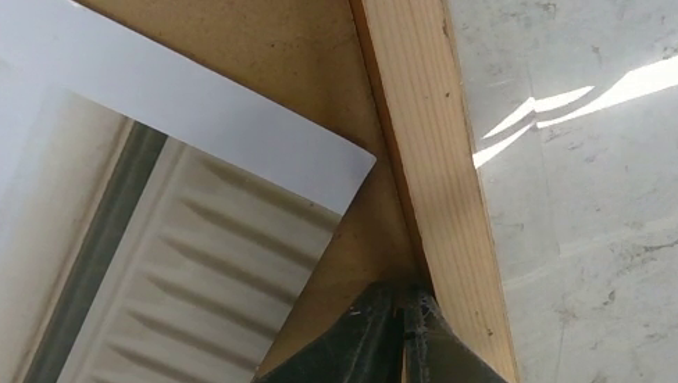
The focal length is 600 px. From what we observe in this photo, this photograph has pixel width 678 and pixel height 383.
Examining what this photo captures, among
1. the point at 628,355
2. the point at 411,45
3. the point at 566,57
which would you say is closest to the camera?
the point at 411,45

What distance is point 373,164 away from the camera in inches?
5.24

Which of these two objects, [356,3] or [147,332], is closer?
[356,3]

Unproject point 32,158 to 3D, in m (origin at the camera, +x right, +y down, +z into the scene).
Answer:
(-0.059, -0.006, 0.126)

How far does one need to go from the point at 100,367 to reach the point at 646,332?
0.15 meters

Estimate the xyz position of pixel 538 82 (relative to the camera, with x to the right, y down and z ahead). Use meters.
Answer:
(0.047, -0.026, 0.139)

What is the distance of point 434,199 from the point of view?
0.13 metres

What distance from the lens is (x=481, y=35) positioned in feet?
0.44

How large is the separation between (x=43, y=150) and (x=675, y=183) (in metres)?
0.15

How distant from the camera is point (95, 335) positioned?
0.14 m

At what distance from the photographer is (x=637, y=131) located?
146 millimetres

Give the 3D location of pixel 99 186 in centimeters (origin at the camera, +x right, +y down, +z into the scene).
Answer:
(-4.8, -0.1, 12.9)

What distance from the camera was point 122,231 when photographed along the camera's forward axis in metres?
0.13

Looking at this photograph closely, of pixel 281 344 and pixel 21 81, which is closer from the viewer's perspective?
pixel 21 81

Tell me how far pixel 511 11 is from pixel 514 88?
0.056ft

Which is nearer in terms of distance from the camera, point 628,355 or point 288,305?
point 288,305

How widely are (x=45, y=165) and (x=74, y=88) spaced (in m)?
0.02

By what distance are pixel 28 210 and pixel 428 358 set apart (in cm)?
8.8

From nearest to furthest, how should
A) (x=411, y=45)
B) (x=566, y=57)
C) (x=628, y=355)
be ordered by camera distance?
(x=411, y=45) < (x=566, y=57) < (x=628, y=355)

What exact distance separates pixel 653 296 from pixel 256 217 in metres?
0.12

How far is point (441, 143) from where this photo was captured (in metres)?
0.12

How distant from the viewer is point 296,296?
144mm

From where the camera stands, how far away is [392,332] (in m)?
0.12
